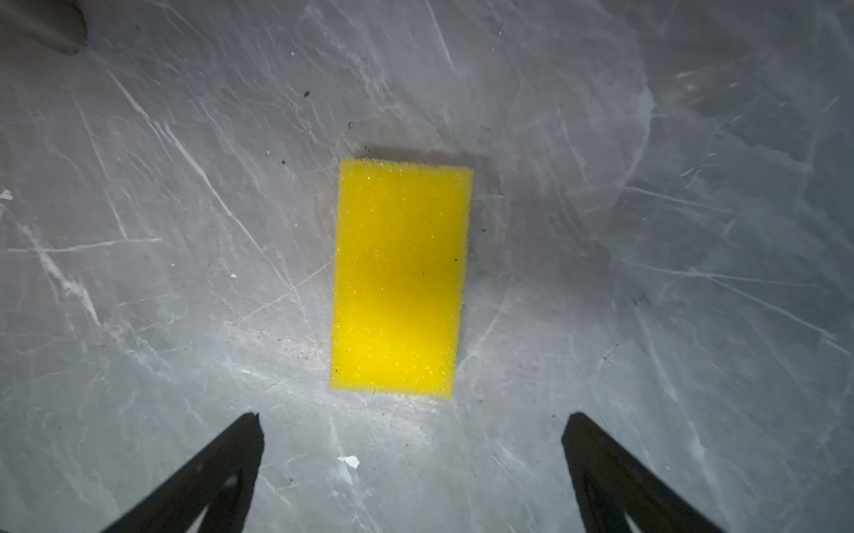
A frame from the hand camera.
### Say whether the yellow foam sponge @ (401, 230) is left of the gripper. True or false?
true

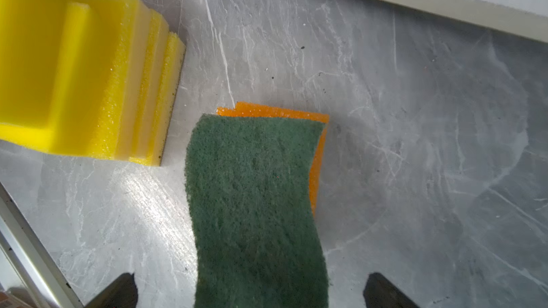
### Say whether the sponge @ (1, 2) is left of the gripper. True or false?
true

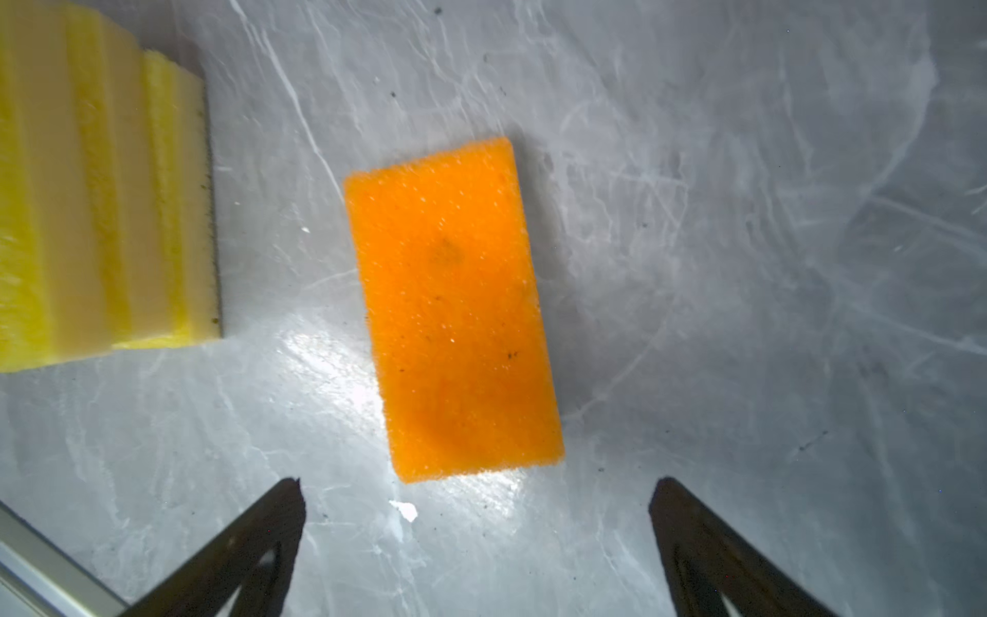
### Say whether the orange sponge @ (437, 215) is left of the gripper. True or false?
true

